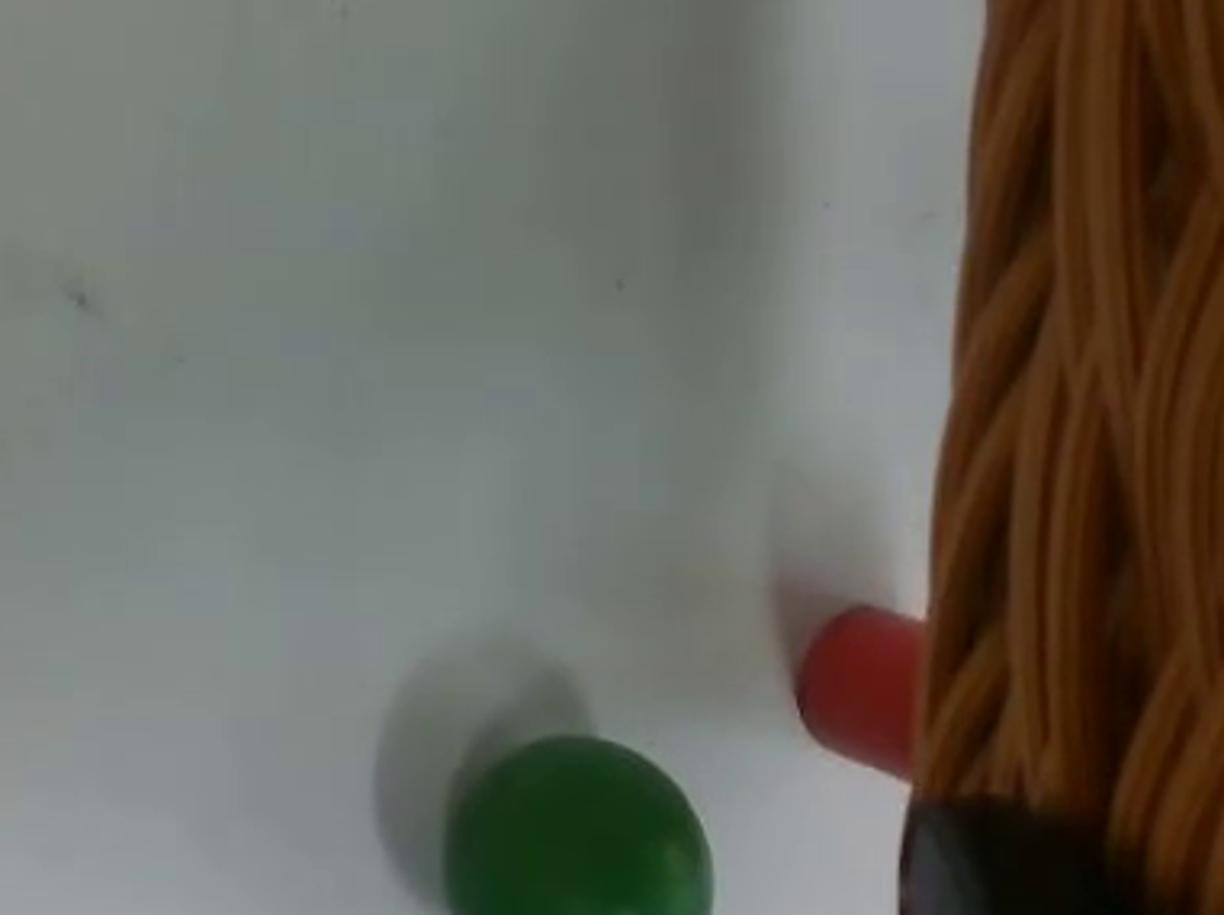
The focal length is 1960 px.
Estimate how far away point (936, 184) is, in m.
0.368
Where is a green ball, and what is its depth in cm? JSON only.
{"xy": [576, 878], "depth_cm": 30.6}
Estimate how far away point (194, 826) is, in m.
0.312
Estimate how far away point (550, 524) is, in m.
0.337
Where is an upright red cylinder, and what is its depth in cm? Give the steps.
Pixel: (856, 675)
Endpoints: (847, 755), (873, 606)
Size in the image = √((873 - 847)² + (755 - 606)²) = 151 px
True size ≈ 2.8 cm
Distance = focal length × true size / size in the image = 1960 × 2.8 / 151 = 36.3 cm
